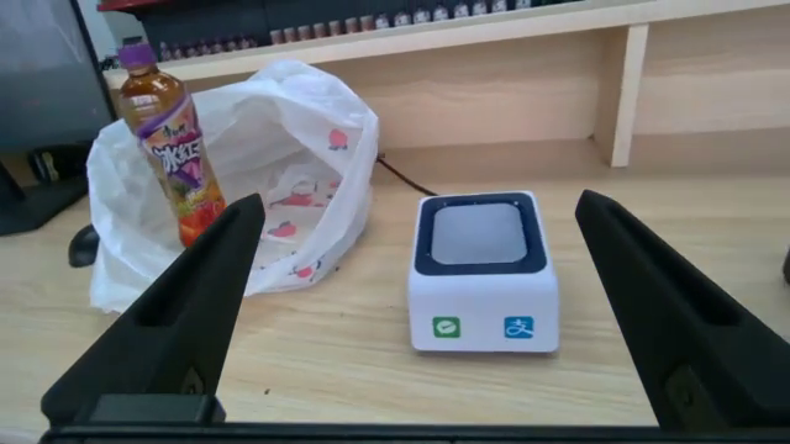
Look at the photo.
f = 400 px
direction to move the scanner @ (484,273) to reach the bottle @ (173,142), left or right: left
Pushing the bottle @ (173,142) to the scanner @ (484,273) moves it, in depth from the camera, closer
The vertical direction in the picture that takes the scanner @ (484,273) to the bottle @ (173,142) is up.
